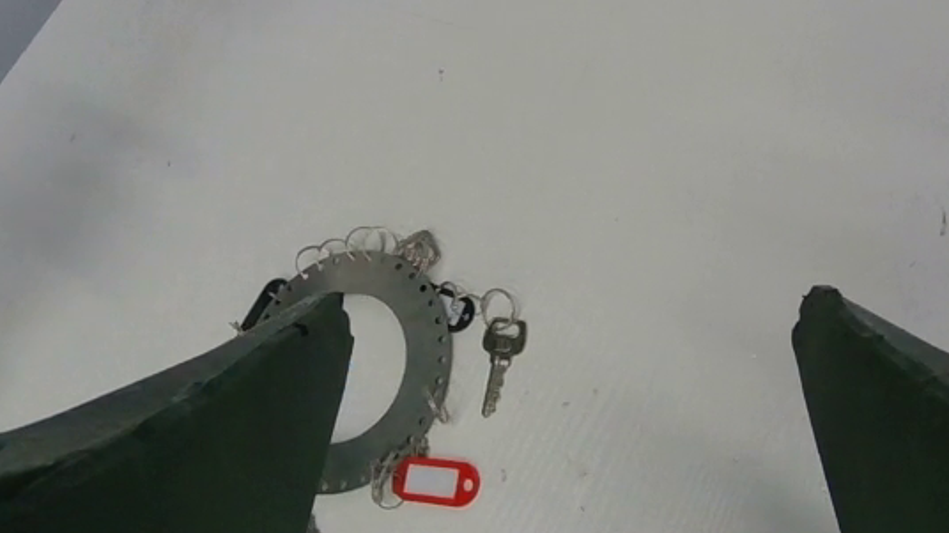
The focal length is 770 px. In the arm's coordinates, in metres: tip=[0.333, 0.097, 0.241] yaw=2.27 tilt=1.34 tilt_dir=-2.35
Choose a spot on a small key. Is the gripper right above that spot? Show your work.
Small key: at (501, 342)
Where the gripper would land: (766, 459)
Gap right in the image ≈ -0.134 m
Gap up in the image ≈ 0.068 m
Image right, in the arm's axes = (cos(yaw), sin(yaw)) = (cos(2.27), sin(2.27)) = (-0.644, 0.765)
Image up, in the arm's axes = (-sin(yaw), cos(yaw)) = (-0.765, -0.644)
Move = gap right · image right + gap up · image up = -0.134 · (-0.644, 0.765) + 0.068 · (-0.765, -0.644) = (0.034, -0.146) m
Goal = tip + move = (0.333, 0.097) + (0.034, -0.146) = (0.367, -0.049) m
Length of the move = √(0.034² + (-0.146)²) = 0.150 m
Lined up (within 0.02 m)? 0.150 ≥ 0.02, so no
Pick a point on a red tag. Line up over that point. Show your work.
Red tag: at (434, 482)
Where the gripper would land: (766, 459)
Gap right in the image ≈ -0.169 m
Gap up in the image ≈ -0.003 m
Image right, in the arm's axes = (cos(yaw), sin(yaw)) = (cos(2.27), sin(2.27)) = (-0.644, 0.765)
Image up, in the arm's axes = (-sin(yaw), cos(yaw)) = (-0.765, -0.644)
Move = gap right · image right + gap up · image up = -0.169 · (-0.644, 0.765) + (-0.003) · (-0.765, -0.644) = (0.111, -0.127) m
Goal = tip + move = (0.333, 0.097) + (0.111, -0.127) = (0.444, -0.030) m
Length of the move = √(0.111² + (-0.127)²) = 0.169 m
Lined up already (within 0.02 m)? 0.169 ≥ 0.02, so no
